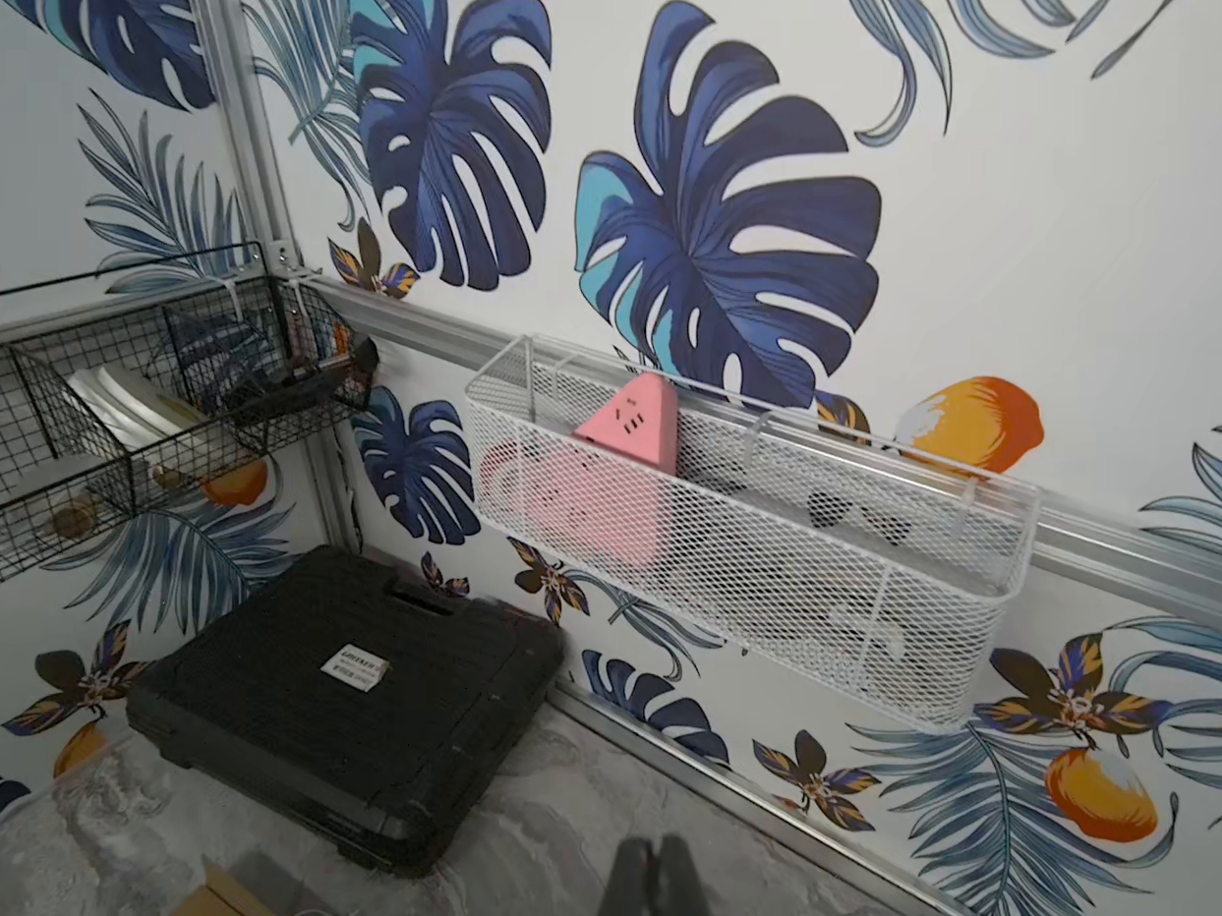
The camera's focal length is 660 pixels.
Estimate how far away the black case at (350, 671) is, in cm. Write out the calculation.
True span ≈ 26.7 cm
Edges: (276, 808), (402, 578)
Span in the image = √((402 - 276)² + (808 - 578)²) = 262 px
Depth = focal length · true span / span in the image = 660 · 26.7 / 262 = 67.3 cm
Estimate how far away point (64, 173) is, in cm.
56.5
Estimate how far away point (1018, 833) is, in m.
0.575
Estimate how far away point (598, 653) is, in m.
0.785
